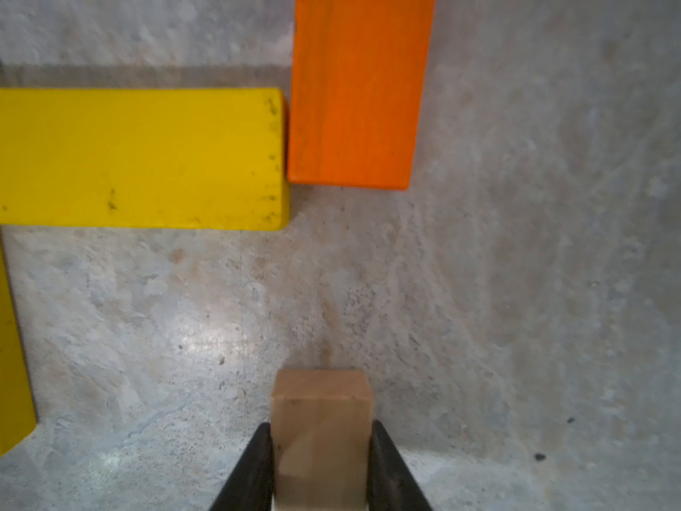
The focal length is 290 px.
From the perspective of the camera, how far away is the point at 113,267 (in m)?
0.088

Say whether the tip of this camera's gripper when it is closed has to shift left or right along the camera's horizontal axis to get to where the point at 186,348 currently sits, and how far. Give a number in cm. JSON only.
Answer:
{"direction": "left", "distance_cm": 4.6}

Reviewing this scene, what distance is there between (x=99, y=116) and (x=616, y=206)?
0.452ft

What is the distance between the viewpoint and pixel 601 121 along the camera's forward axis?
0.084 metres

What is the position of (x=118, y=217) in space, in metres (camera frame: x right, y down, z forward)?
(-0.058, -0.009, 0.070)

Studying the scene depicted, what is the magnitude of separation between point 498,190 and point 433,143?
2.3cm

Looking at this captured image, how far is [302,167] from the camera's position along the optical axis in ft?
0.225

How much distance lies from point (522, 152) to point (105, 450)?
17.4cm

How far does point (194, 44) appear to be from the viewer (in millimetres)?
76

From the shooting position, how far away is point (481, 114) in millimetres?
83

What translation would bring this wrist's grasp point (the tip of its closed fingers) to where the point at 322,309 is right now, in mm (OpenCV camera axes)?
(2, -39, 0)

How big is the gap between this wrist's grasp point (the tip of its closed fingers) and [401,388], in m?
0.032

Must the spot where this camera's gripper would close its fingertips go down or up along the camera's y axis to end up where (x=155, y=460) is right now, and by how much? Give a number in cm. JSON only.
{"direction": "down", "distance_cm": 2.0}

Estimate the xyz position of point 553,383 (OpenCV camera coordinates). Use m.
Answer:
(0.069, 0.039, 0.099)

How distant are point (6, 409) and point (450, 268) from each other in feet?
0.505

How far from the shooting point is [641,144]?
8.5 cm

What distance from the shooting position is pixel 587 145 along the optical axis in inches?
3.35

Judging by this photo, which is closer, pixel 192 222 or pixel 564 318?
pixel 192 222

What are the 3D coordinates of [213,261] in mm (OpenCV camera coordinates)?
(-41, 2, 88)

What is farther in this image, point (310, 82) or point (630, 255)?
point (630, 255)

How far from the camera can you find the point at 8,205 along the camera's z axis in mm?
68

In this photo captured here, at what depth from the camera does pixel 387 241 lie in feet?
0.291

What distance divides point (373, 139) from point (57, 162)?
78 mm

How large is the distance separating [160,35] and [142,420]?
11.9 cm

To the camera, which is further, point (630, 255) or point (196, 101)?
point (630, 255)
